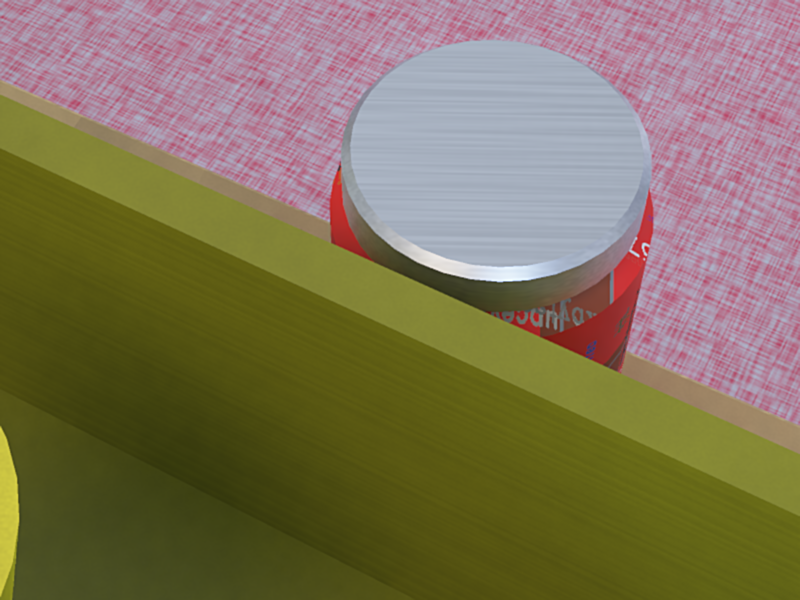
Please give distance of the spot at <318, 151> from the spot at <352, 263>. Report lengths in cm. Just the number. 127.2
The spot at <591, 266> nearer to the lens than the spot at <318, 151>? yep
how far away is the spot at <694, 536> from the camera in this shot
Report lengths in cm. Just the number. 32.2
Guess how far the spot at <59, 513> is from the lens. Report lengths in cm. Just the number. 42.7
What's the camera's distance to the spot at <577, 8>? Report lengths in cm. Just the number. 170.2
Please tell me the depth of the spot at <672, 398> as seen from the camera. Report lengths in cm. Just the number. 31.2
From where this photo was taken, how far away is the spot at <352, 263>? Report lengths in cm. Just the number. 32.9
